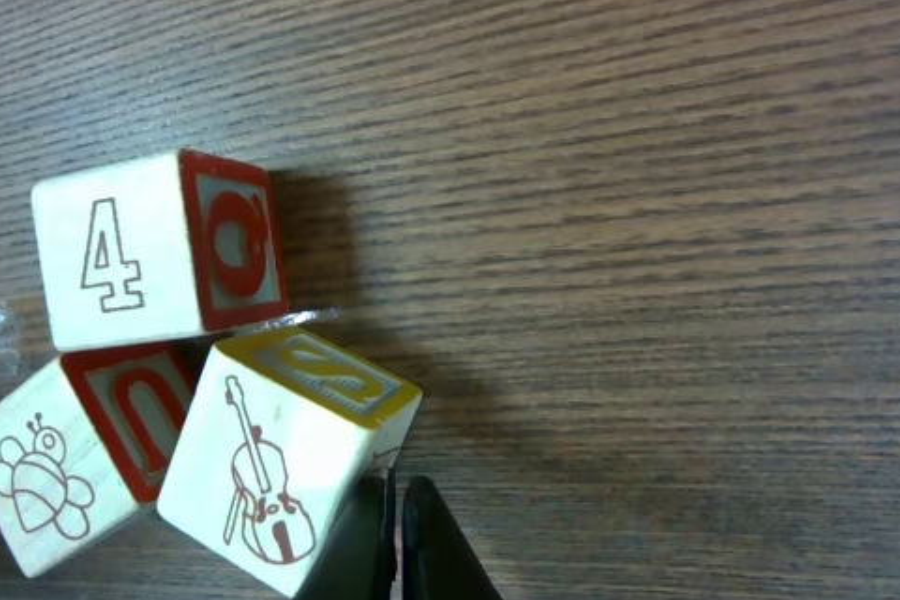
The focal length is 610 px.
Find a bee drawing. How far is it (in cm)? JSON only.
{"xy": [51, 495], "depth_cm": 10.4}
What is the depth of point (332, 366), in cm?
10.5
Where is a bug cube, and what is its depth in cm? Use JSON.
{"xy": [68, 450], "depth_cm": 10.2}
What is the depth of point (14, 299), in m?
0.143
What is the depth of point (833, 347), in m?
0.095
